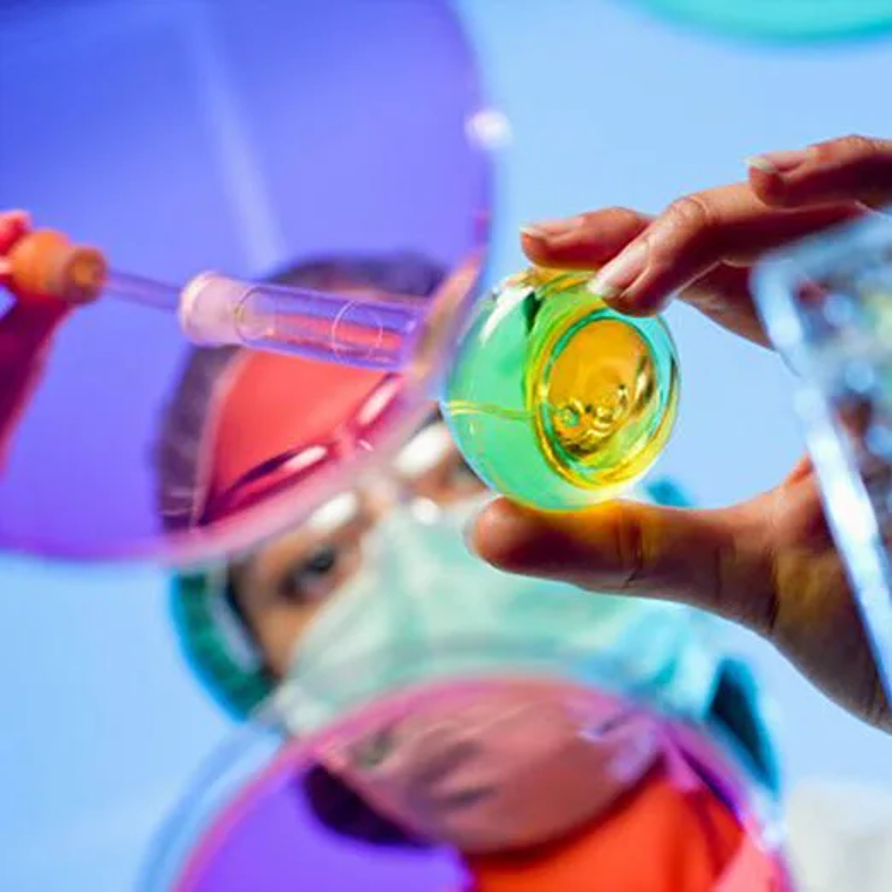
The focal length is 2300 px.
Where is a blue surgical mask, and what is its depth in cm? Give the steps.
Position in the image: (482, 629)
Edges: (315, 622), (718, 653)
Span in pixels = √((718 - 315)² + (653 - 622)²) = 404 px
Actual span ≈ 16.0 cm
Depth = focal length × actual span / span in pixels = 2300 × 16.0 / 404 = 91.1 cm
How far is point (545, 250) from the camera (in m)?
0.634
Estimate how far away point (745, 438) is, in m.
1.047
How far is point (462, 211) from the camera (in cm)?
79.6
